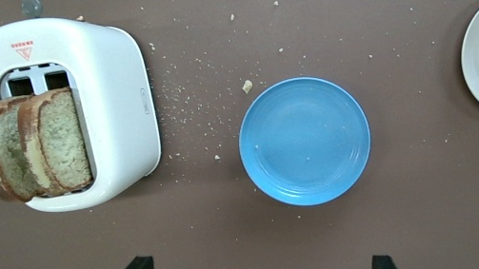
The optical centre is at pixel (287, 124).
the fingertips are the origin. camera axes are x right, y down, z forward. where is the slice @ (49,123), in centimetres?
(-22.7, -6.4, 20.0)

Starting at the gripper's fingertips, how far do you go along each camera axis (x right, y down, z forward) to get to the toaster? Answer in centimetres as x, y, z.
(-26.9, -13.7, 23.5)

